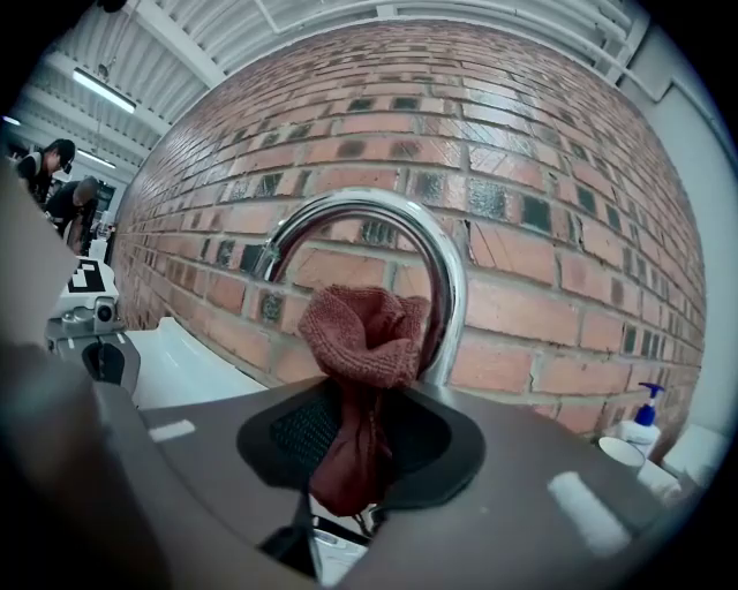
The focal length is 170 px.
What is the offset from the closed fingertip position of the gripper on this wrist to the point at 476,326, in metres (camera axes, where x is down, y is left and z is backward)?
(-0.017, -0.119, -0.054)

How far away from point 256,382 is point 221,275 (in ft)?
0.592

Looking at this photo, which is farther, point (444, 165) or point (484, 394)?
point (444, 165)

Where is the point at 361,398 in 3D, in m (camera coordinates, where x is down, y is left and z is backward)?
(0.061, 0.004, -0.090)

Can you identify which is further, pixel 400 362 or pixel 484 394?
pixel 484 394

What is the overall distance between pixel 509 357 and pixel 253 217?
1.291 feet

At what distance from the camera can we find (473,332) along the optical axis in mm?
161

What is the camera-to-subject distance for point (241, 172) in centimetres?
26.2

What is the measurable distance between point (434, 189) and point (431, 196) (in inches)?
0.42

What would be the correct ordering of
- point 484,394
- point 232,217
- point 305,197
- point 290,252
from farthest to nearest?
1. point 232,217
2. point 305,197
3. point 484,394
4. point 290,252

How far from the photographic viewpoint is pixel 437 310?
103 mm

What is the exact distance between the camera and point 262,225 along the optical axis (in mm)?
230

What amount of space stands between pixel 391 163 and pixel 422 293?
17.3 centimetres

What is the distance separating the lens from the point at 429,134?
0.621 feet

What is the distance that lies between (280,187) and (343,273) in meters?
0.181

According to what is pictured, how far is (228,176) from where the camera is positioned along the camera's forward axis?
27.1 cm

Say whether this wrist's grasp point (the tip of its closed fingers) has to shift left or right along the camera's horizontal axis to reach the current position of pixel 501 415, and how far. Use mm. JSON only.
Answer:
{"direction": "right", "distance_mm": 60}

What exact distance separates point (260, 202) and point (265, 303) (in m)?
0.167

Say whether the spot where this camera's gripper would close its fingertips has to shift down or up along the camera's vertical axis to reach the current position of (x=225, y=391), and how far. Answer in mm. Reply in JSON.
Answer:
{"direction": "down", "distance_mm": 91}

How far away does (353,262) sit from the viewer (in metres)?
0.194

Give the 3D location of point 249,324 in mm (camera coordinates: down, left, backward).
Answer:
(46, 168, -219)

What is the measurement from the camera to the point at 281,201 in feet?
0.743

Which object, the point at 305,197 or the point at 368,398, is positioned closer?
the point at 368,398

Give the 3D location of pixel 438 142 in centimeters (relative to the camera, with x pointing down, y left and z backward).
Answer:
(-20.6, -9.7, -18.5)

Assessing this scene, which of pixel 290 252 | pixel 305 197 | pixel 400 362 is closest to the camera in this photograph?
pixel 400 362

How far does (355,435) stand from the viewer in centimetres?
8.6

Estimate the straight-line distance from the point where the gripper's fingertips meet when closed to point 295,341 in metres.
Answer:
0.124
